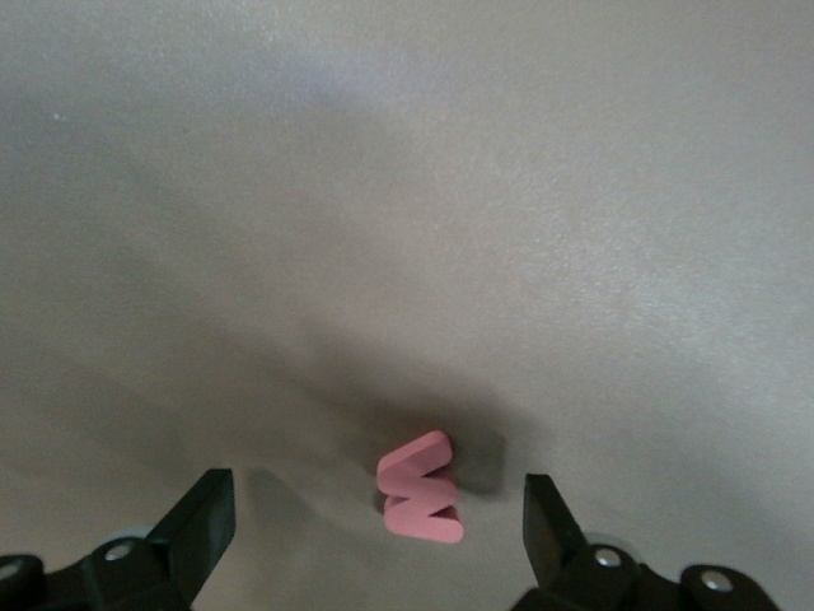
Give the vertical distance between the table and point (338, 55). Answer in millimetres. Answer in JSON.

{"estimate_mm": 0}

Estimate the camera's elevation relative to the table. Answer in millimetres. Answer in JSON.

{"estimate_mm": 141}

